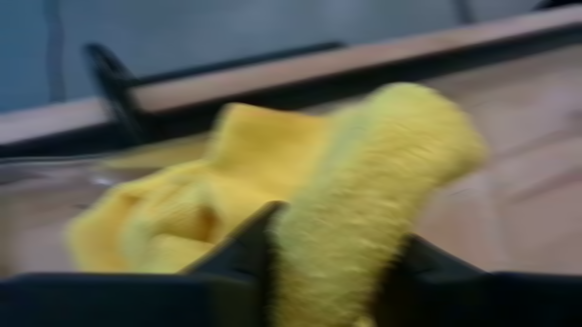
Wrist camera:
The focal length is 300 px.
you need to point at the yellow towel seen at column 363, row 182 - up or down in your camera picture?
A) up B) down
A)
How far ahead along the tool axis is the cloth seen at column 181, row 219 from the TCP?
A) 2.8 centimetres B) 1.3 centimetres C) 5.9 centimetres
B)
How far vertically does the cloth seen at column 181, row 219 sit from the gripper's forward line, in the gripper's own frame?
0.9 centimetres down
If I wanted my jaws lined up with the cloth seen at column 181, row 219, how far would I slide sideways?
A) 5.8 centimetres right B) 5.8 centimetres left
B)
